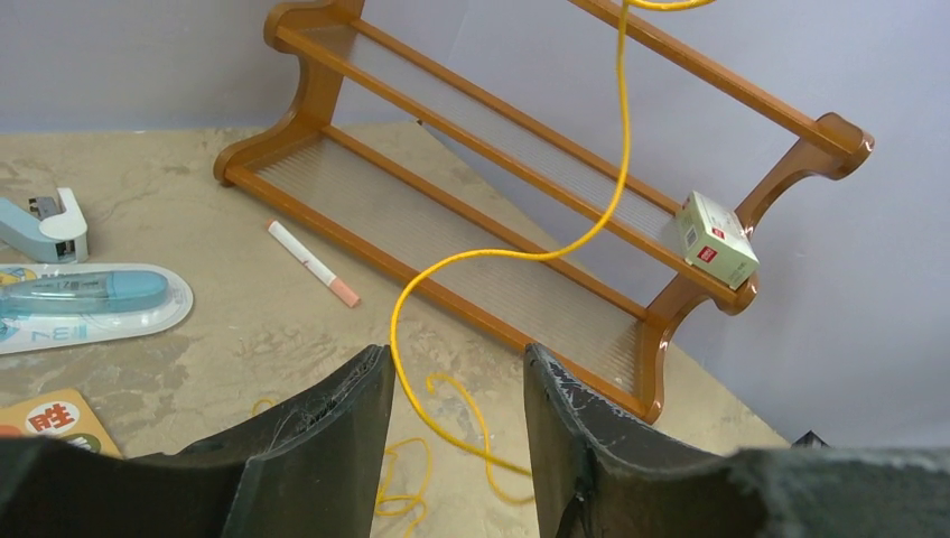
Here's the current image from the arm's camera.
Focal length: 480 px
Suppose the white stapler moved straight down the image without any sideways drift. Would it end up in the left half of the frame? Format: JSON
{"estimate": "yes"}

If I push the small white box at (717, 249) from its right side, will it move toward the centre or away from the centre of the photo? Format: JSON
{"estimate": "toward the centre"}

Suppose the arm on whichever side of the frame is closer handles the white stapler. Is that the right-side arm? Format: JSON
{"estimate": "no"}

